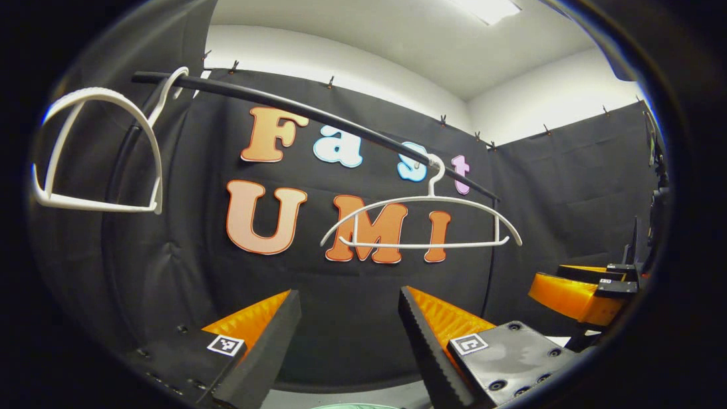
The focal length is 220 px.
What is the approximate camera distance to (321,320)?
2.426 feet

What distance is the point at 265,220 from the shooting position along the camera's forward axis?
2.532 feet

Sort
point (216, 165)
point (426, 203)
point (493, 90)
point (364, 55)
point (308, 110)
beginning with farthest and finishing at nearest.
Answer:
point (493, 90) > point (364, 55) > point (426, 203) > point (216, 165) > point (308, 110)

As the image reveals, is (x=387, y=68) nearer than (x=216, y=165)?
No

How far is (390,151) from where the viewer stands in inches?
40.70

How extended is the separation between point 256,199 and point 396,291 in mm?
750

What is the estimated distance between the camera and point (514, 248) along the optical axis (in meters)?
0.955

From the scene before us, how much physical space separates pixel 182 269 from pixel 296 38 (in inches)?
80.72

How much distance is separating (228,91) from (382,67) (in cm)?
202.3

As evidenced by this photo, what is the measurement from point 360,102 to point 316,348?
54.49 inches

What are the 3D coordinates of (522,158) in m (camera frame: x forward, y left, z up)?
(1.134, -1.105, 0.336)

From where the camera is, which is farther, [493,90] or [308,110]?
[493,90]

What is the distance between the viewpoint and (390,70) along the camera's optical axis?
5.605 ft

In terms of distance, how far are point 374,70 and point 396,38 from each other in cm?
53.2

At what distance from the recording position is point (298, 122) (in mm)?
878

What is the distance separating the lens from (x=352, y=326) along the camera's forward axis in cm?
77.3

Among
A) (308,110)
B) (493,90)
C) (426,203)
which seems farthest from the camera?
(493,90)

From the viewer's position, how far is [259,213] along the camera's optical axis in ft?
2.515

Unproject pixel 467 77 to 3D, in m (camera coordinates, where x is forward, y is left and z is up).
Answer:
(1.892, -1.285, 1.690)

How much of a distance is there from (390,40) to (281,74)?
142.1cm

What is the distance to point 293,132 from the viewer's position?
34.17 inches

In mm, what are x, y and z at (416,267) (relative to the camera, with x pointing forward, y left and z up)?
(941, -249, -338)

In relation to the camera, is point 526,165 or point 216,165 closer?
point 216,165
